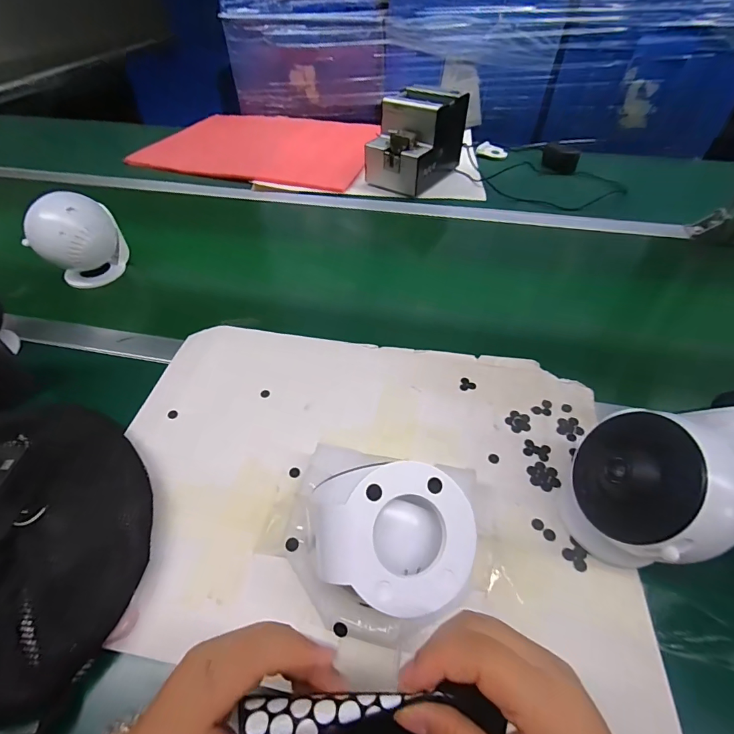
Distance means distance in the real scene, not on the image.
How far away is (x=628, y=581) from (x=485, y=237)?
952 mm

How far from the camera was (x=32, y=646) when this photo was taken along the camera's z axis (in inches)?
11.10

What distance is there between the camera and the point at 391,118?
77.8cm

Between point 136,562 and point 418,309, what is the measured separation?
3.429 feet

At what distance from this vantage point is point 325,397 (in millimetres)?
459

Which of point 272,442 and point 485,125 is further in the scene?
point 485,125

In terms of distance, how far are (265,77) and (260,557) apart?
1.205m

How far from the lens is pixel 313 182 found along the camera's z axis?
33.51 inches

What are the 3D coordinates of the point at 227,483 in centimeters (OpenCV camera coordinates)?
(-13.5, 11.2, 37.8)

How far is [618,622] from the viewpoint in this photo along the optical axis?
1.027 ft

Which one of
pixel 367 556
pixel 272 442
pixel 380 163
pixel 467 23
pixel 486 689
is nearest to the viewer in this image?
pixel 486 689

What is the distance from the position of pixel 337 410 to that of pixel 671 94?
113.7 centimetres

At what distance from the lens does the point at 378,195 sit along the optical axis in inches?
32.67

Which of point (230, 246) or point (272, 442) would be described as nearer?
point (272, 442)

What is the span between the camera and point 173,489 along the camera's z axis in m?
0.363

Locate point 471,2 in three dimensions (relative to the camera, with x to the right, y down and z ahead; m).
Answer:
(0.231, -0.809, 0.887)

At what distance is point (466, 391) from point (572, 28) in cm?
95.5

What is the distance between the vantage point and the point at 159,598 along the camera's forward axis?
0.309m

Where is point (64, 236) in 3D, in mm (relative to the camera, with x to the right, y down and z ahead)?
(-412, -177, 525)

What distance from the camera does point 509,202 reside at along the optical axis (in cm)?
78.6

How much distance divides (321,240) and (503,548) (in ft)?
3.397

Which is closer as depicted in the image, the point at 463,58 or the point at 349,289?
the point at 463,58

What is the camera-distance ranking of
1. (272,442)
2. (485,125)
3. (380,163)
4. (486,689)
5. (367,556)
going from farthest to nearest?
(485,125) → (380,163) → (272,442) → (367,556) → (486,689)
